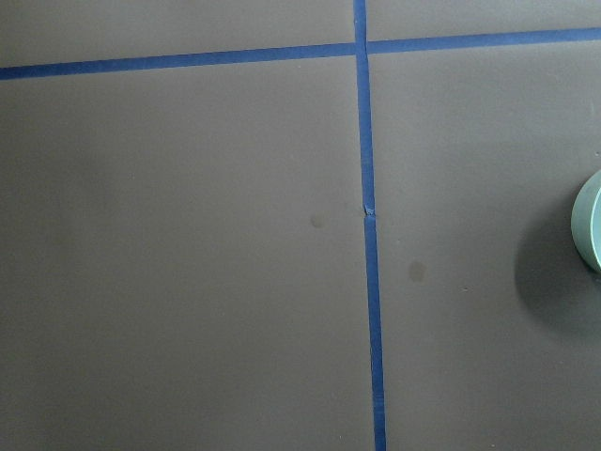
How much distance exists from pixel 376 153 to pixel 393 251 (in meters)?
0.082

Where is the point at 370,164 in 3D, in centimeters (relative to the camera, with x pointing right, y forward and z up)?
(5.7, 35.8, 5.2)

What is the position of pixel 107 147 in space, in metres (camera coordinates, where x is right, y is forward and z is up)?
(-0.159, 0.360, 0.066)

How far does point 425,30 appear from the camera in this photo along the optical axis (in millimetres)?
349

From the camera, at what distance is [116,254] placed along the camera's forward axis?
36.7 centimetres

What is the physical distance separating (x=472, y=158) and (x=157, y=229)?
0.266 meters

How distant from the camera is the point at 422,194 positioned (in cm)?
35.9

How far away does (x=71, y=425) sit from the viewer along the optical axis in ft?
1.245

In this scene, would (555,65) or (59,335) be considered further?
(59,335)

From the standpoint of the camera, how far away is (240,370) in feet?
1.223

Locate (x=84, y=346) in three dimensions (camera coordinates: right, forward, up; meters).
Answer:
(-0.186, 0.374, -0.101)

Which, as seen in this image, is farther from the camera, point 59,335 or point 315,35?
point 59,335

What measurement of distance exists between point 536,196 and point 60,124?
0.395 meters

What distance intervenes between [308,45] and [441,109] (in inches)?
4.69

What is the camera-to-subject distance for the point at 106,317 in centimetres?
37.1

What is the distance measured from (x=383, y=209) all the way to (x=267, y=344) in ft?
0.493

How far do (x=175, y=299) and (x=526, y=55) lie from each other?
1.145ft

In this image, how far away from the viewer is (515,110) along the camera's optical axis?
352 mm

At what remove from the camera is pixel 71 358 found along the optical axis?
37.5 centimetres

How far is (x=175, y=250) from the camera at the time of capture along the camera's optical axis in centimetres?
36.6
